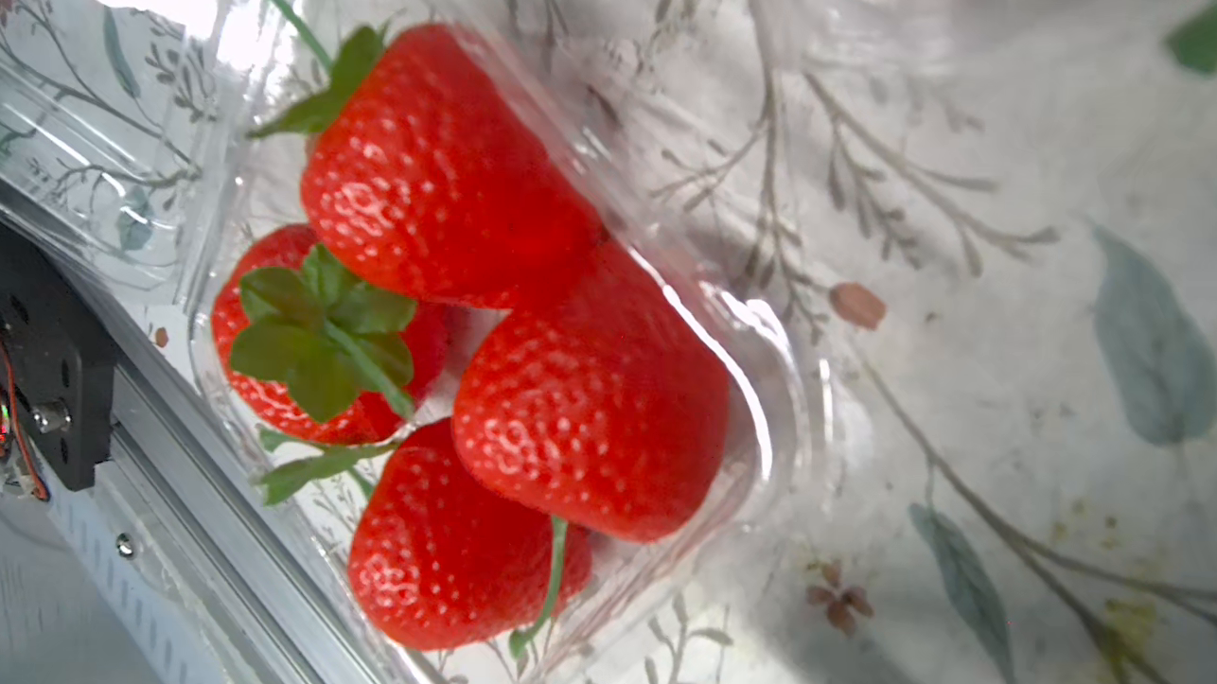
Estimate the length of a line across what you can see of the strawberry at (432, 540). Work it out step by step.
Actual size: about 3.4 cm
Opposite edges: (373, 492), (529, 620)
Size in pixels = sqrt((529 - 373)^2 + (620 - 492)^2) = 202 px
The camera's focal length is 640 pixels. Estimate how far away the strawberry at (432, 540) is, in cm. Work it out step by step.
Depth = focal length * actual size / size in pixels = 640 * 3.4 / 202 = 10.8 cm
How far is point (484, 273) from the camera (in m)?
0.098
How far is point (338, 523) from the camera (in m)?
0.173
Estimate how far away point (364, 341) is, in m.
0.107
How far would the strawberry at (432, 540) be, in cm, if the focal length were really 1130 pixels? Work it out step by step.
Depth = focal length * actual size / size in pixels = 1130 * 3.4 / 202 = 19.0 cm
